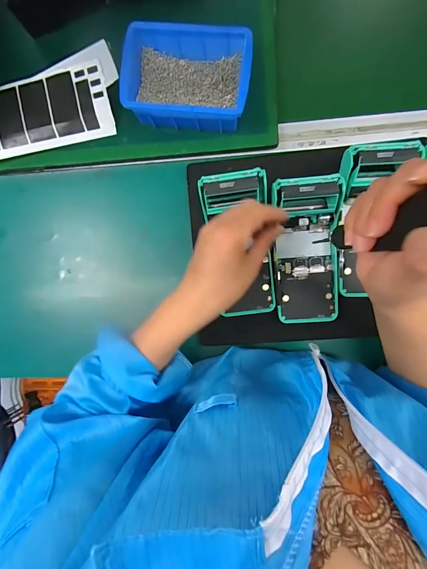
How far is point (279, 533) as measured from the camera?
0.466ft

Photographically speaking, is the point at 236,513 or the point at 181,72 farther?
the point at 181,72

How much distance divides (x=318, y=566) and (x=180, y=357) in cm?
21.6

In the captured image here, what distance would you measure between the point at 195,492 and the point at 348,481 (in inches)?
3.95

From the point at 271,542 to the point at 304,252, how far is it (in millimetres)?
296

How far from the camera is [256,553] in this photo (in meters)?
0.134

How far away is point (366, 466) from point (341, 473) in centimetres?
1.8

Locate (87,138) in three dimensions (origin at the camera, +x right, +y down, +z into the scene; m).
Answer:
(-0.171, -0.198, 0.388)

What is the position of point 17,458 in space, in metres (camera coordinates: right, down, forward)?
(-0.179, 0.159, 0.261)

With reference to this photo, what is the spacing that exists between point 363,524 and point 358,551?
15 millimetres

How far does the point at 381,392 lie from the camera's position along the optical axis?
24.8cm

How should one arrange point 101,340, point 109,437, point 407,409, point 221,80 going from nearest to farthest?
point 407,409 < point 109,437 < point 101,340 < point 221,80

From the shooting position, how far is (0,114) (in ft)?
1.284

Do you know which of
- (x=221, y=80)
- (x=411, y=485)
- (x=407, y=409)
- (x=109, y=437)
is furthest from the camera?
(x=221, y=80)

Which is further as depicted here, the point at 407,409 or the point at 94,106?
the point at 94,106

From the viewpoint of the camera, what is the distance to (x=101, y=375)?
302mm

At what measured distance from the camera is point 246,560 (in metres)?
0.134

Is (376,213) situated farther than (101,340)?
No

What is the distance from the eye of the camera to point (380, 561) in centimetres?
15.4

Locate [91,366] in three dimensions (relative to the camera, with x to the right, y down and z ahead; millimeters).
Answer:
(-134, 89, 313)

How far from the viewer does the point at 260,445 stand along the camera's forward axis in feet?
0.689

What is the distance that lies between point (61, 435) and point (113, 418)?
48 millimetres

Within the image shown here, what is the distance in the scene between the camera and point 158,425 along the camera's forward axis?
293 millimetres
